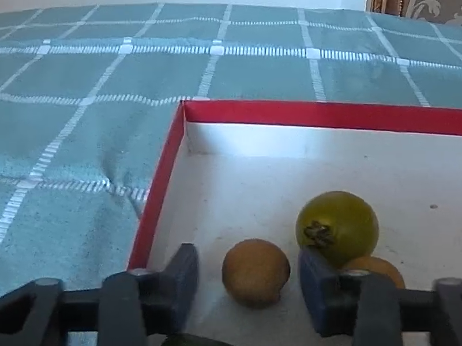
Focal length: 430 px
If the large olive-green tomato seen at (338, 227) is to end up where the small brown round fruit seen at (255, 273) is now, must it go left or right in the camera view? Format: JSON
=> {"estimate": "left"}
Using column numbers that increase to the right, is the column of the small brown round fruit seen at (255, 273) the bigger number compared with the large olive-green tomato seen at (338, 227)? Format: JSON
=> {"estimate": "no"}
